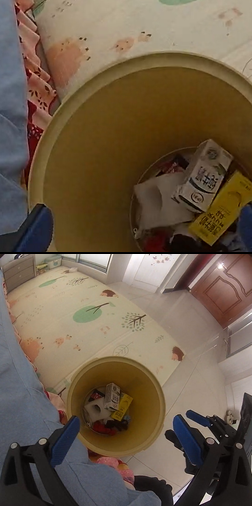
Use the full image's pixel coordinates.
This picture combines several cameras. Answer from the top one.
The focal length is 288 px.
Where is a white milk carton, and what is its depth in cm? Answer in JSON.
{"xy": [204, 176], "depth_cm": 43.8}
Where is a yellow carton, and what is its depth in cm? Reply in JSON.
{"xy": [223, 208], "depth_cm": 42.9}
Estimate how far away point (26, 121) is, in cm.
41.1
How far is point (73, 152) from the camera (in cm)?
37.9
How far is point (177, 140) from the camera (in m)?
0.519
